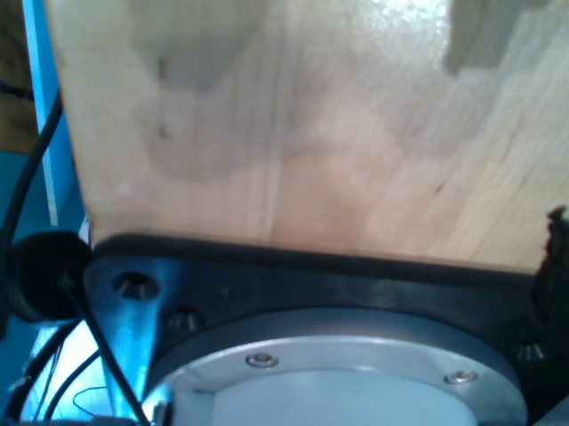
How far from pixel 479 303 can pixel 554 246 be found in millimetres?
26

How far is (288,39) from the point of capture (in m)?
0.095

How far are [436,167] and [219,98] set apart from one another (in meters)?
0.048

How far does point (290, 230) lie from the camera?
130 mm

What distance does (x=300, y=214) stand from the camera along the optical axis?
0.414 ft

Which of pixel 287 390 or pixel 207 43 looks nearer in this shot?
pixel 207 43

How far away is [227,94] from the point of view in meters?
0.103

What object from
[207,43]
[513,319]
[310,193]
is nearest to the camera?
[207,43]

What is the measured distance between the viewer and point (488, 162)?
0.374 feet

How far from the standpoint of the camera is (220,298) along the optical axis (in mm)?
143

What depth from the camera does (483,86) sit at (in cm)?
10.1

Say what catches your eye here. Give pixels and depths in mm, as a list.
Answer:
- pale wooden board (293, 133): 109 mm

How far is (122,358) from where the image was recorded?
166mm

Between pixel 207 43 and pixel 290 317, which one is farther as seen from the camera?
pixel 290 317

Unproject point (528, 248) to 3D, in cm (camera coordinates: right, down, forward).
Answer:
(6.0, 0.8, 13.3)

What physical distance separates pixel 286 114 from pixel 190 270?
50 mm

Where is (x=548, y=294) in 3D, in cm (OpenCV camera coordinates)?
(6.3, 1.8, 12.9)
